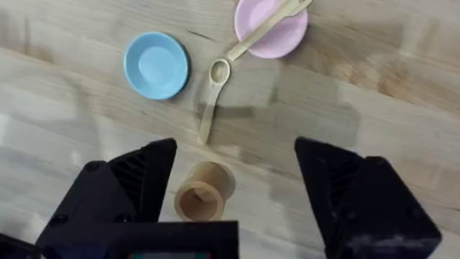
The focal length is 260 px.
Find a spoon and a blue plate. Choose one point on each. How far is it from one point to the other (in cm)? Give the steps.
Spoon: pixel (221, 69), depth ≈ 31.5 cm
Blue plate: pixel (155, 57), depth ≈ 31.6 cm
Offset in the image plane ≈ 8.0 cm
Depth offset = 31.6 − 31.5 = 0.1 cm
Distance = √(offset in the image plane² + depth offset²) = √(8.0² + 0.1²) = 8.0 cm
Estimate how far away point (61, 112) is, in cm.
35.2
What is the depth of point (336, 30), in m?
0.292
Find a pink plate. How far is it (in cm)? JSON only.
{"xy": [282, 39], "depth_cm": 29.3}
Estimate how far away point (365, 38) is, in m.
0.291
